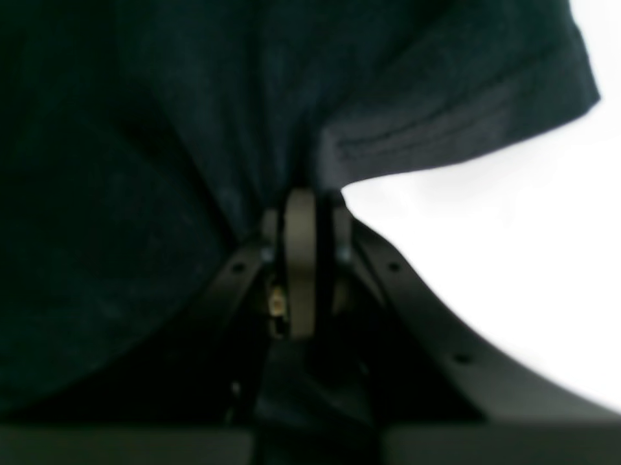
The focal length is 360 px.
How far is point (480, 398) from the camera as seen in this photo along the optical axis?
0.158ft

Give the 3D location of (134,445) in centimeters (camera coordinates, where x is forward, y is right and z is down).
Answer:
(3.7, -1.8, 2.2)

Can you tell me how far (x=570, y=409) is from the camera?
46 mm

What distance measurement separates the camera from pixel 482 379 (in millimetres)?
51

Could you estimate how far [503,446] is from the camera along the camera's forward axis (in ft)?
0.12

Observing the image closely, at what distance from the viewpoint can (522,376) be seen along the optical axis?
0.05 m

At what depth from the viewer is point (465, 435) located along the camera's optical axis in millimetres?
37

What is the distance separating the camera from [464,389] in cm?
5.0

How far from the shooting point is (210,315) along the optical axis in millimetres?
69

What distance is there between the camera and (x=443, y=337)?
6.0 centimetres
